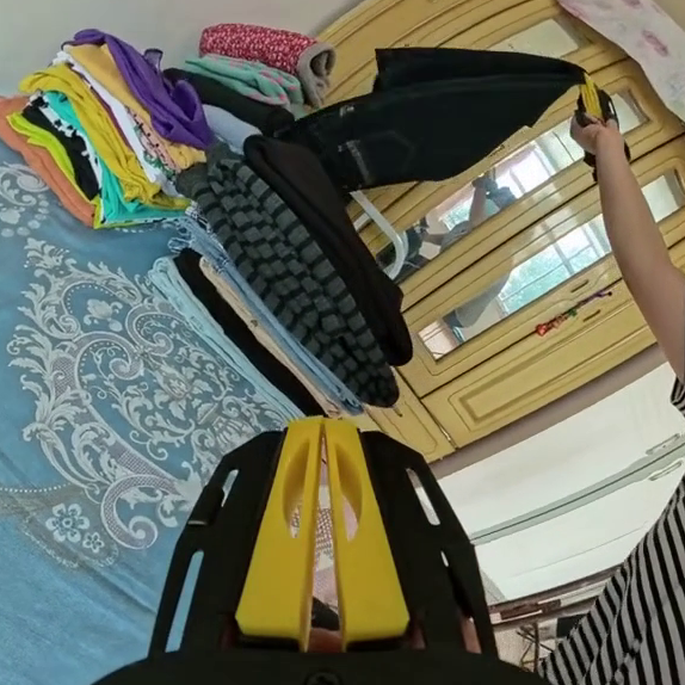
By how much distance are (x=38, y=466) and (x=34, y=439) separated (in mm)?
41

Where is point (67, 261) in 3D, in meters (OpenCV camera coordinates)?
(-0.554, -0.206, 0.558)

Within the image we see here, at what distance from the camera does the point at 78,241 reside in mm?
606

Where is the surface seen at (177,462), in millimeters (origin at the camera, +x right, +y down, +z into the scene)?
(-286, 194, 507)

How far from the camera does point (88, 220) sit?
0.63m

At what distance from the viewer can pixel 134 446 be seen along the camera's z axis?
463 mm

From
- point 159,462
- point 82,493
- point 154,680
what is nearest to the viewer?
point 154,680

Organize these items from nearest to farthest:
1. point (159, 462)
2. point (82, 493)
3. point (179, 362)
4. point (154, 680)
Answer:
point (154, 680) → point (82, 493) → point (159, 462) → point (179, 362)

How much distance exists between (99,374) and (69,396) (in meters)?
0.07

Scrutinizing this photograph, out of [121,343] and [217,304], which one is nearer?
[121,343]

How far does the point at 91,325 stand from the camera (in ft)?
1.74

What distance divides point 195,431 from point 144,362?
169 millimetres

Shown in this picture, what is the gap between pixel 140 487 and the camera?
1.400 ft

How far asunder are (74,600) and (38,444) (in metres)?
0.23

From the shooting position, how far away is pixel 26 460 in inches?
12.41

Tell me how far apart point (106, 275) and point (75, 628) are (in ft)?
2.17

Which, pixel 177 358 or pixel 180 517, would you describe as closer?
pixel 180 517

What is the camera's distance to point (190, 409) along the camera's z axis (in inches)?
23.64

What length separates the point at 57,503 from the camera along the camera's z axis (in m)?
0.32

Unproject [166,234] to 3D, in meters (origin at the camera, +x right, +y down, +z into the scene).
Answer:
(-0.459, -0.314, 0.829)

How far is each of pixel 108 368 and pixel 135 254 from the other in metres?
0.35

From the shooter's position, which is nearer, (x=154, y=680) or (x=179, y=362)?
(x=154, y=680)

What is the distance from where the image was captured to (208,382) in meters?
0.68
